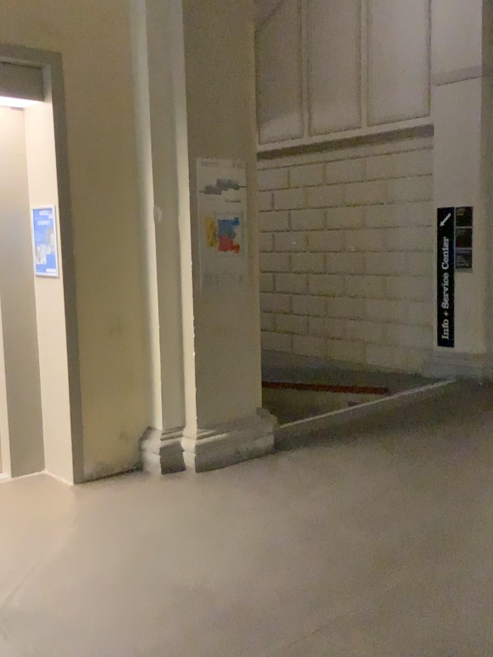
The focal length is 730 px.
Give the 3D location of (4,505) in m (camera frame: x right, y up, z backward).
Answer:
(-1.42, -1.04, -4.38)

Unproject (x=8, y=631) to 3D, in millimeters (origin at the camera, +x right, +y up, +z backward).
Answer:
(-948, -1210, -2973)

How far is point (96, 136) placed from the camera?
4.68 meters

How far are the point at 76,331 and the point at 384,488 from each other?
84.5 inches

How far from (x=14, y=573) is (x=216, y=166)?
2835 mm

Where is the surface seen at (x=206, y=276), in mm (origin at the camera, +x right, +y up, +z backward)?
(-268, 350, -4923)

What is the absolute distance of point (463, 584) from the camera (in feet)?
10.5

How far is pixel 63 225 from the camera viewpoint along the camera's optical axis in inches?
182

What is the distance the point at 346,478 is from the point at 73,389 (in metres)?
1.83

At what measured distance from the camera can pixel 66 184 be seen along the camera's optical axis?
4.58 m

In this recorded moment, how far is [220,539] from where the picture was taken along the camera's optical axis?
12.3 feet

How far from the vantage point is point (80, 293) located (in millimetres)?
4671

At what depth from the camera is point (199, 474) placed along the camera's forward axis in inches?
190

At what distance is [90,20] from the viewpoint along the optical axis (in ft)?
15.1

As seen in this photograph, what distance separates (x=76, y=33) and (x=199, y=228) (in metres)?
1.41

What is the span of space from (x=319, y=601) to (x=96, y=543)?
127cm

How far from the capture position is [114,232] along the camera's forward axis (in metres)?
4.87
